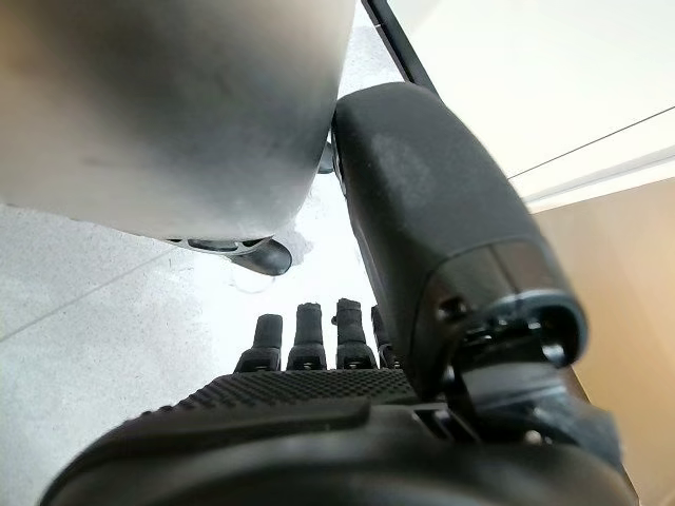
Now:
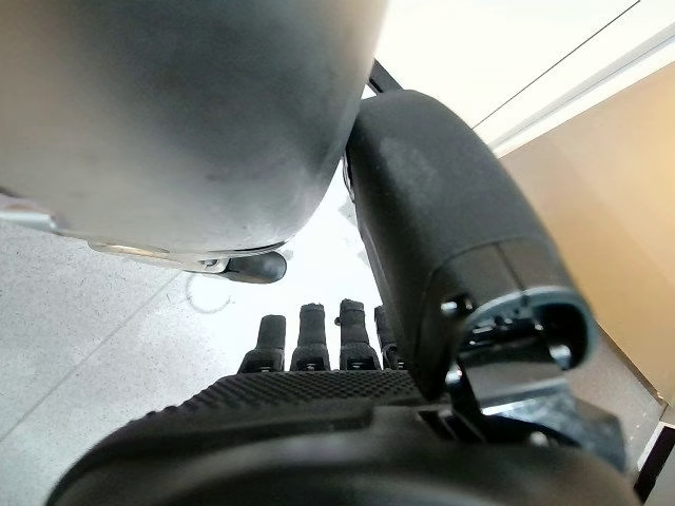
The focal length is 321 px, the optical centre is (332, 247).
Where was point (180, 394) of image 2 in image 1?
[154, 359]
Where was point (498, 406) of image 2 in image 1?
moved
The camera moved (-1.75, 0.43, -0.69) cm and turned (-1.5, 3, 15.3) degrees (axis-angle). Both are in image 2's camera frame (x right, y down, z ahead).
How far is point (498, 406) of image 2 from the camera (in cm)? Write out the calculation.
In image 1: it moved, so can't triangulate
Depth by eye ≈ 4.6 cm
